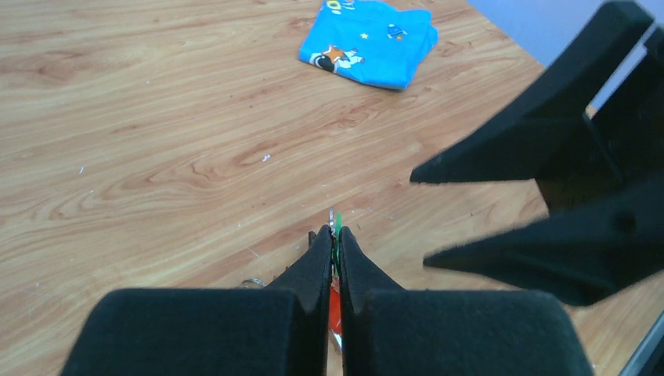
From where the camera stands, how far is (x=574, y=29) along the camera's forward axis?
1.839ft

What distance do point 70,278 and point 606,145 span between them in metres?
0.35

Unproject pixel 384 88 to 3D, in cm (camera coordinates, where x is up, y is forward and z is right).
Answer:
(13.8, 45.4, 6.3)

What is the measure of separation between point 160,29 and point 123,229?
278mm

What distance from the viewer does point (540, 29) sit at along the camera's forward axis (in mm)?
600

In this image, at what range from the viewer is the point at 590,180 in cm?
15.9

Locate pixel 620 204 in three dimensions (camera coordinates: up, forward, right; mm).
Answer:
(-4, 119, 101)

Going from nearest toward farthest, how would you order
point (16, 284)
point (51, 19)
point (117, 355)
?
1. point (117, 355)
2. point (16, 284)
3. point (51, 19)

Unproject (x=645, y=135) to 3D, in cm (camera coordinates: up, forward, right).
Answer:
(2.2, 13.3, 12.2)

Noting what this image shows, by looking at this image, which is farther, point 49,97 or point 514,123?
point 49,97

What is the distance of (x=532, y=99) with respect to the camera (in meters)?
0.16

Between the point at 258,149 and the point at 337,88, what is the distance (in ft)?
0.47

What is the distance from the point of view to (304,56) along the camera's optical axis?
1.446ft

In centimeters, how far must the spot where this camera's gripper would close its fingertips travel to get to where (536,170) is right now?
12.4

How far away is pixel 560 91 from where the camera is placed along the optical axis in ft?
0.49

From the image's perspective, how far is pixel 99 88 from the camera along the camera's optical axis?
35.3 centimetres

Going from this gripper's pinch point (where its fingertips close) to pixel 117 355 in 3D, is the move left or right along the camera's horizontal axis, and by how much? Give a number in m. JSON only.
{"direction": "left", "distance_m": 0.019}

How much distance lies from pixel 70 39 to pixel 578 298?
52.5cm

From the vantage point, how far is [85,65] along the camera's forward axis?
1.200ft

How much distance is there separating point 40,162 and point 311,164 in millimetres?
244

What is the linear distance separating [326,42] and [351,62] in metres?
0.05

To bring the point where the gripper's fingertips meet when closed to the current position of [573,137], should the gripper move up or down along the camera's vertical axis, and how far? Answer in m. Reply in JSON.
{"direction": "up", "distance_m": 0.045}

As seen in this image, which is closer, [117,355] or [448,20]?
[117,355]

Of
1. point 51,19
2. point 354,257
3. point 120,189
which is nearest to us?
point 354,257

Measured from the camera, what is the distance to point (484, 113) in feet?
1.55

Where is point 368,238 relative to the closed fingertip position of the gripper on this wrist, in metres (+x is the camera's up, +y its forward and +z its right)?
(-0.027, 0.178, 0.030)
